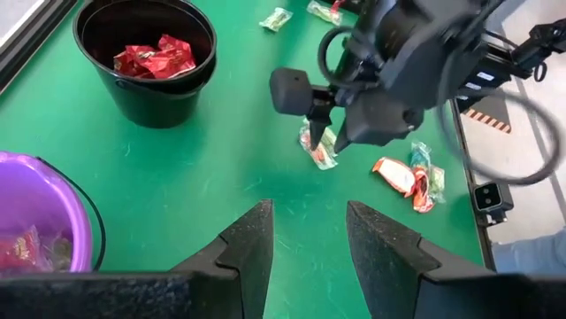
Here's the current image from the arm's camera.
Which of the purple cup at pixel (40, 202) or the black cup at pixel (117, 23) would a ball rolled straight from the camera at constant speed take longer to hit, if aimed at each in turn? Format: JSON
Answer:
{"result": "the black cup"}
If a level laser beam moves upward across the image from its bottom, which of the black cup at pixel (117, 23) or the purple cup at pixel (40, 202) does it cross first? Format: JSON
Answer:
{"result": "the purple cup"}
